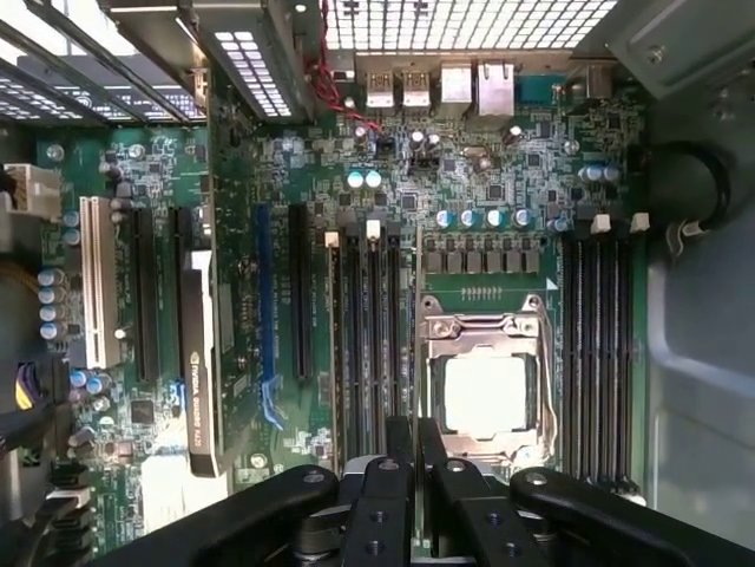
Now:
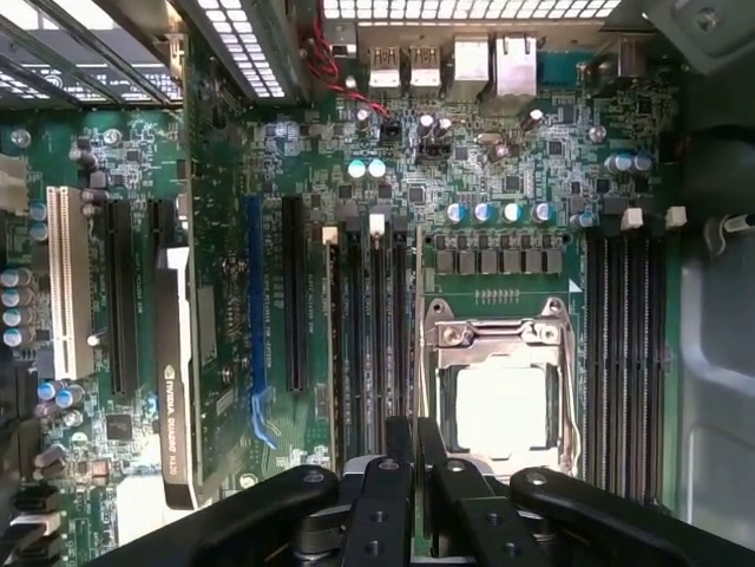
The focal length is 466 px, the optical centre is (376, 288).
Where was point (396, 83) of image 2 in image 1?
[390, 103]
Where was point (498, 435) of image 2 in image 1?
[483, 418]
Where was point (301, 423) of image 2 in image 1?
[305, 408]
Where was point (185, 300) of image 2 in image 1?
[209, 297]
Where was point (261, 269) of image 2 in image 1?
[270, 270]
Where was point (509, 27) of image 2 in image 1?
[489, 56]
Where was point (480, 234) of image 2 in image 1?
[467, 237]
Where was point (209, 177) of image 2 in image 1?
[227, 190]
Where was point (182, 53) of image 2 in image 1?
[205, 84]
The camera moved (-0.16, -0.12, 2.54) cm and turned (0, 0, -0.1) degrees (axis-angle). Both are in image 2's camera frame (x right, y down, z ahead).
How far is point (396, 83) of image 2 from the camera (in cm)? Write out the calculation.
Same point in image 1: (390, 103)
Lens distortion: small
Corrected for the turn = (390, 103) rotated by (0, 0, 0.1) degrees = (390, 103)
Disparity in y = 103 - 83 = 20 px
Pixels from centre = 103 - 288 = -185 px
Depth = (focal length * move down - pixels from centre * move ahead) / disparity = (466 * (-0.12) - (-185) * 2.54) / 20 = (-55.92 - (-469.9)) / 20 = 413.98 / 20 = 20.7 cm
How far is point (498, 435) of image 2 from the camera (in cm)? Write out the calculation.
Same point in image 1: (483, 418)
Lens distortion: small
Corrected for the turn = (483, 418) rotated by (0, 0, 0.1) degrees = (483, 418)
Disparity in y = 418 - 435 = -17 px
Pixels from centre = 418 - 288 = 130 px
Depth = (focal length * move down - pixels from centre * move ahead) / disparity = (466 * (-0.12) - 130 * 2.54) / (-17) = (-55.92 - 330.2) / (-17) = -386.12 / (-17) = 22.7 cm
